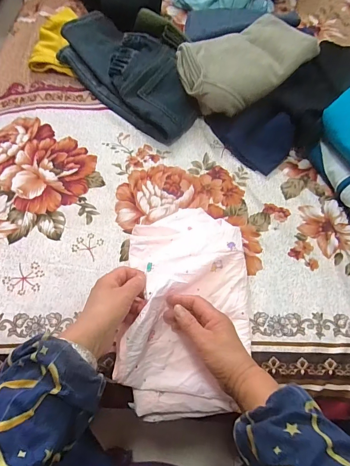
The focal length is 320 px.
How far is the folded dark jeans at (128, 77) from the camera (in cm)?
70.7
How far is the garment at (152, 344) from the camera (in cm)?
46.2
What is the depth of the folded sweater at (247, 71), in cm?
68.5
